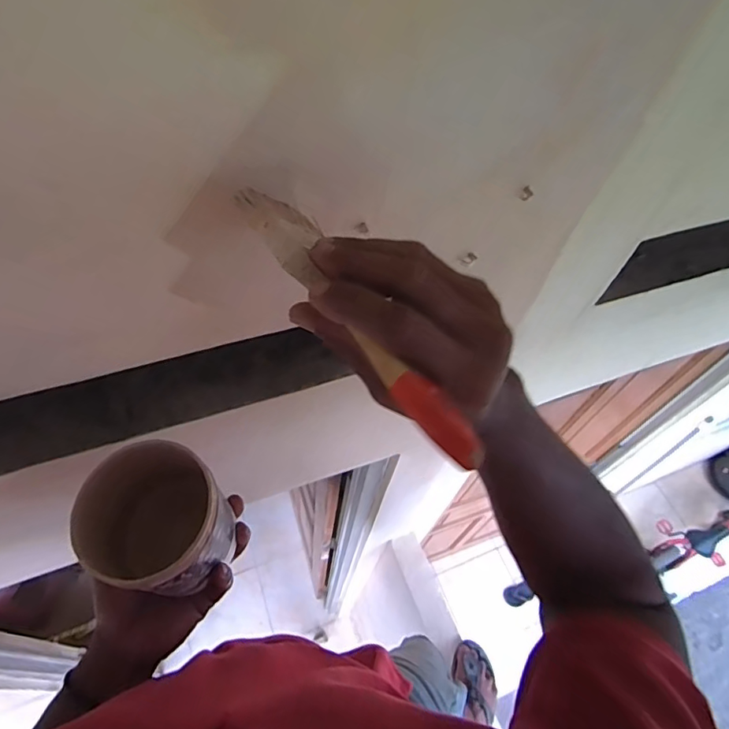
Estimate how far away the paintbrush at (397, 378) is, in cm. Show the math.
Edge pixels: (256, 192), (472, 471)
Real size parallel to the image plane ≈ 18.1 cm
Size in pixels = sqrt((472 - 256)^2 + (471 - 192)^2) = 353 px
Focal length ≈ 490 px
Distance = focal length * real size / size in pixels = 490 * 18.1 / 353 = 25.1 cm
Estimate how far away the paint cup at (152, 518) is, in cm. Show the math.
Edge pixels: (70, 518), (235, 518)
Real size parallel to the image plane ≈ 14.5 cm
Size in pixels = 235 - 70 = 165 px
Distance = focal length * real size / size in pixels = 490 * 14.5 / 165 = 43.1 cm
